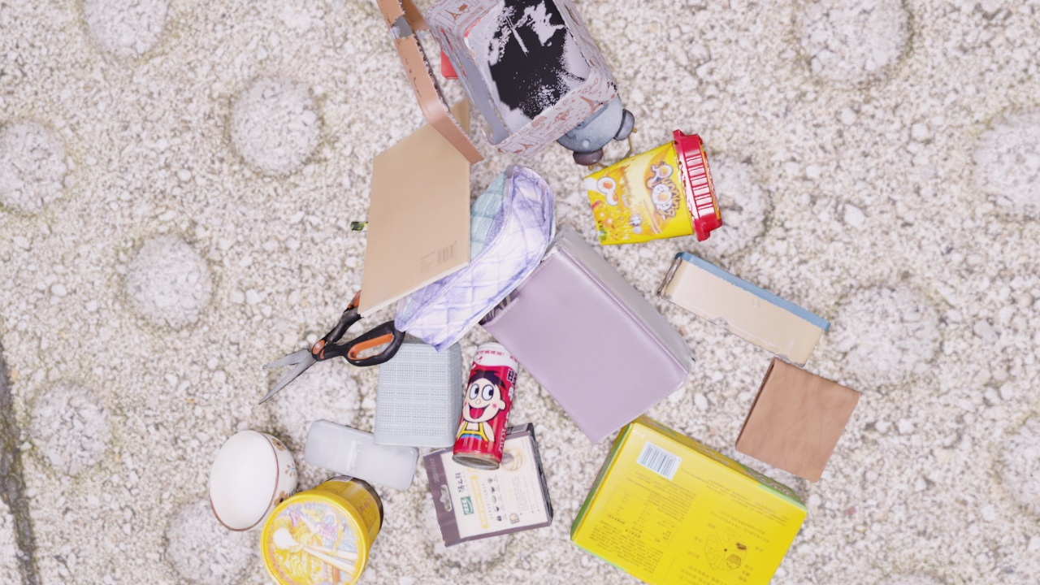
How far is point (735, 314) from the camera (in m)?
0.77
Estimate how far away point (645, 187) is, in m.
0.74
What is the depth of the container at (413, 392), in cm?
84.5
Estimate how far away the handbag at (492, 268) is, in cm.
77.7
